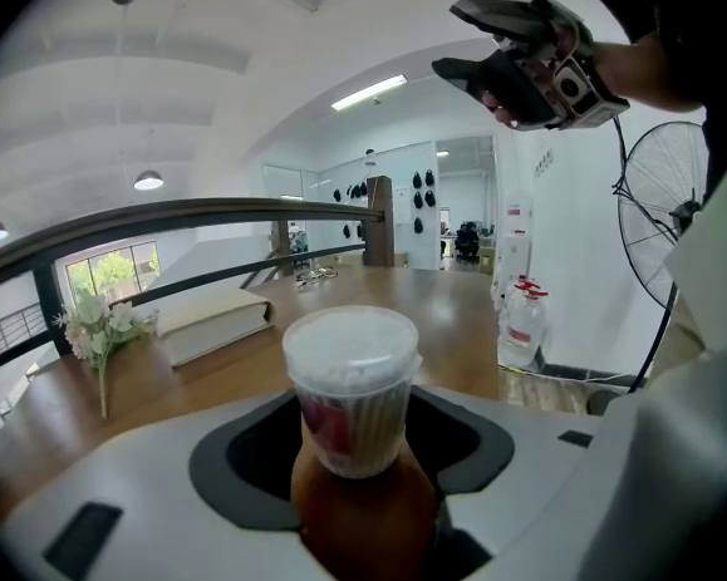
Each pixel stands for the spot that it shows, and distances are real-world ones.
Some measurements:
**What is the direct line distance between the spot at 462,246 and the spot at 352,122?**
approximately 426 cm

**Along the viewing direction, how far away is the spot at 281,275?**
approximately 220 cm

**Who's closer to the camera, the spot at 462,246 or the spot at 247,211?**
the spot at 247,211

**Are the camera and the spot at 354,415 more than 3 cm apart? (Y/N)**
Y

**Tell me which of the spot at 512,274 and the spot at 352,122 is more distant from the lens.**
the spot at 352,122

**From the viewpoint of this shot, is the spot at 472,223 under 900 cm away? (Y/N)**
Y

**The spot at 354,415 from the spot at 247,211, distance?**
approximately 69 cm

